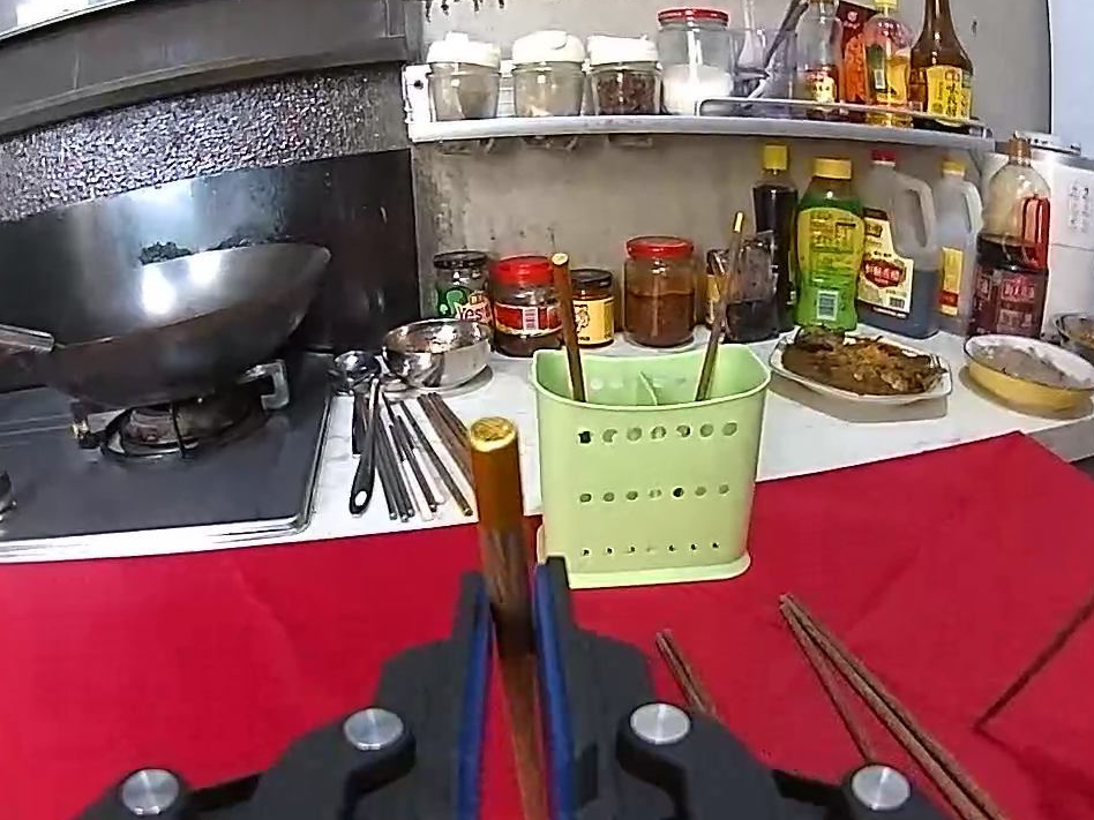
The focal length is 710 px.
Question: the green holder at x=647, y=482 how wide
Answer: 0.132 metres

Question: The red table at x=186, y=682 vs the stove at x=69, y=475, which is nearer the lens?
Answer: The red table

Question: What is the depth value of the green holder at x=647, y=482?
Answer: 0.416 metres

